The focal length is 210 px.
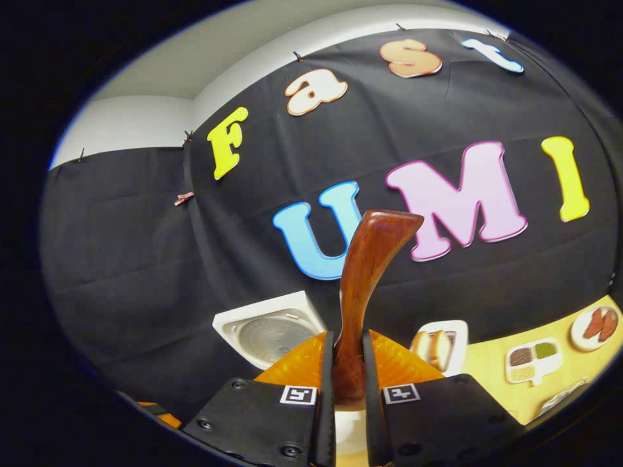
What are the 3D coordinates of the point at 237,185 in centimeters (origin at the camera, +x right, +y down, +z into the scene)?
(-29.7, -21.1, 77.3)

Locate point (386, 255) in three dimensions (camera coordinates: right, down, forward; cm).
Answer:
(3.6, 1.2, 9.6)

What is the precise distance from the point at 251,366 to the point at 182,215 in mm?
874

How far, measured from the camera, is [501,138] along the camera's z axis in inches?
13.58

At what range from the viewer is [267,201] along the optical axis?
0.74 meters

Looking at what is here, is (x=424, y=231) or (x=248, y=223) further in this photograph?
(x=248, y=223)

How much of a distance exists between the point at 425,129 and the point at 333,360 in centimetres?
64.9

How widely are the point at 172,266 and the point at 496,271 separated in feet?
4.26

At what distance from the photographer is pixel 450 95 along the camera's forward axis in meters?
0.40

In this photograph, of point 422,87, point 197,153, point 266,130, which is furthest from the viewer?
point 197,153

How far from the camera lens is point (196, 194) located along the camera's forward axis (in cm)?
82.9

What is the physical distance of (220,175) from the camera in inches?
31.16

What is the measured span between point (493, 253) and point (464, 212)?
16.3 cm

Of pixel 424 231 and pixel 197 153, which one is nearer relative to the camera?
pixel 424 231

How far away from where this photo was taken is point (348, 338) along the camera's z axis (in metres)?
0.11

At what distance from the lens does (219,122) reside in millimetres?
785

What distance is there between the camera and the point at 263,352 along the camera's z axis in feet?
1.34

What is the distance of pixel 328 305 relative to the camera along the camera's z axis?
2.257ft

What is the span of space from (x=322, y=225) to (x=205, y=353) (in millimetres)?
985

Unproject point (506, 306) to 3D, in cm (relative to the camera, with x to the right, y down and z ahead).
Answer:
(58.7, 25.9, 39.0)

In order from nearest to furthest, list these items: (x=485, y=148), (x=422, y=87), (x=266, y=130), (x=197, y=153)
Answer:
(x=485, y=148) → (x=422, y=87) → (x=266, y=130) → (x=197, y=153)

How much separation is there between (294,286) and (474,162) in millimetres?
741

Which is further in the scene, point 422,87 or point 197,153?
point 197,153
